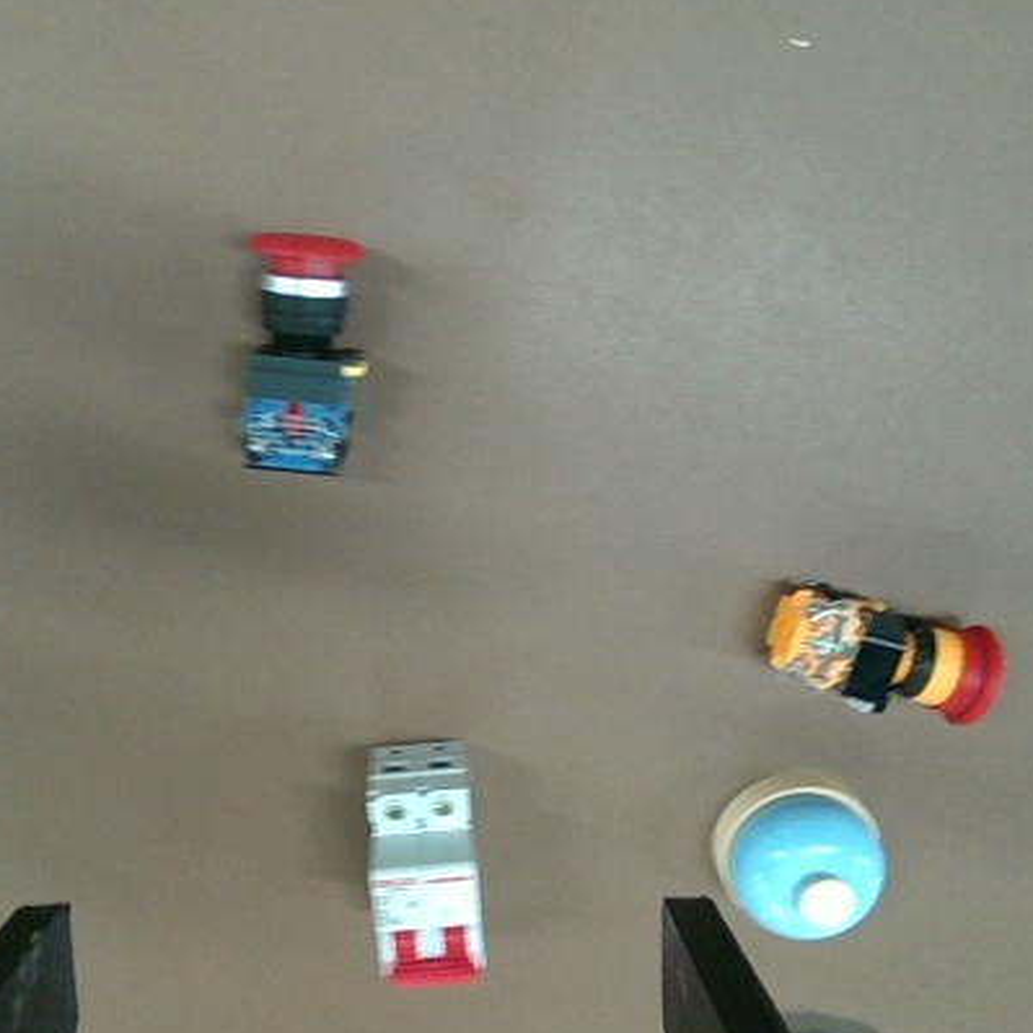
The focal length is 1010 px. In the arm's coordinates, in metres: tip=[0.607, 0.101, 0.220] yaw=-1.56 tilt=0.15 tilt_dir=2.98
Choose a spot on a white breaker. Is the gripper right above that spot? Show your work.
White breaker: at (418, 801)
Where the gripper would land: (412, 557)
Error right in the image ≈ 0.002 m
Error up in the image ≈ -0.079 m
Image right, in the arm's axes = (cos(yaw), sin(yaw)) = (cos(-1.56), sin(-1.56)) = (0.011, -1.000)
Image up, in the arm's axes = (-sin(yaw), cos(yaw)) = (1.000, 0.011)
Move = error right * image right + error up * image up = 0.002 * (0.011, -1.000) + (-0.079) * (1.000, 0.011) = (-0.079, -0.003) m
New position = tip + move = (0.607, 0.101) + (-0.079, -0.003) = (0.528, 0.098) m
Length of the move = sqrt((-0.079)^2 + (-0.003)^2) = 0.079 m
Lined up (within 0.02 m)? 0.079 >= 0.02, so no
